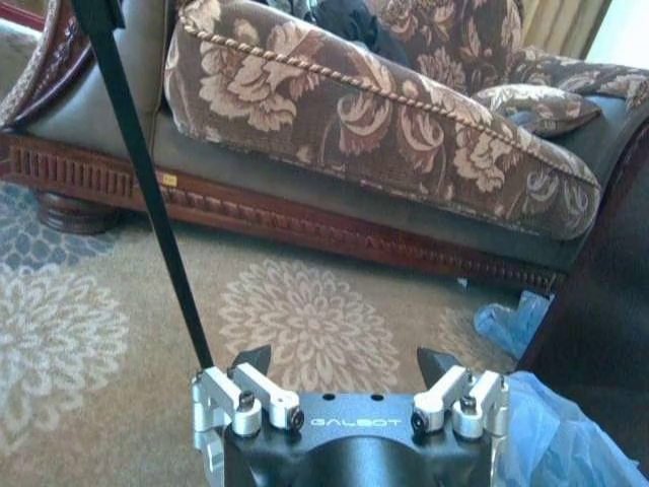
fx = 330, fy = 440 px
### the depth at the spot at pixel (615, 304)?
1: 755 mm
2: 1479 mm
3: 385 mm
1

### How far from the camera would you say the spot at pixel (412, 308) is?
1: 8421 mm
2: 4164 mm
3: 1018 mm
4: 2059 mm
3

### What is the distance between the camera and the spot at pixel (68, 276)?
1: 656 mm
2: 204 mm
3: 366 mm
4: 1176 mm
1

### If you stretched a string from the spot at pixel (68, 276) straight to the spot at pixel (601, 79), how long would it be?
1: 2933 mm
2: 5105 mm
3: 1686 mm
3

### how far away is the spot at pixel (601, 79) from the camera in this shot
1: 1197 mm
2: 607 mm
1

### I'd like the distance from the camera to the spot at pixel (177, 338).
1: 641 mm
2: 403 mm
1

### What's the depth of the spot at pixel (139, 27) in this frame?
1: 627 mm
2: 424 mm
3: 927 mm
1

